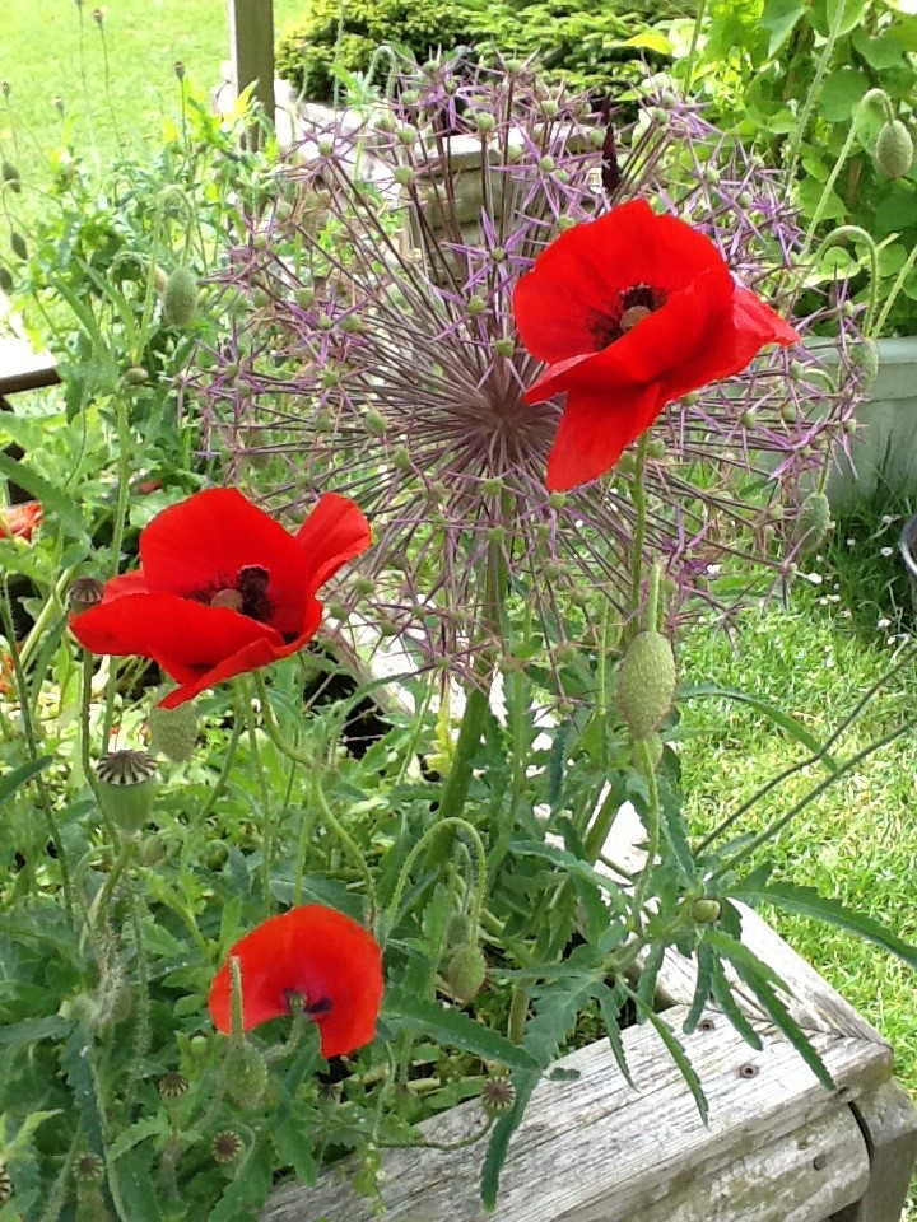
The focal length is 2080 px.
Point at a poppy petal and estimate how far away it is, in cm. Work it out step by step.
Position in the image: (170, 632)
Endpoints: (70, 624), (282, 642)
Span in pixels = √((282 - 70)² + (642 - 624)²) = 213 px
Actual span ≈ 5.8 cm
Depth = focal length × actual span / span in pixels = 2080 × 5.8 / 213 = 56.6 cm
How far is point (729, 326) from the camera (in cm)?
56.3
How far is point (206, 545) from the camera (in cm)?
61.4
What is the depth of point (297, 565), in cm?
60.4
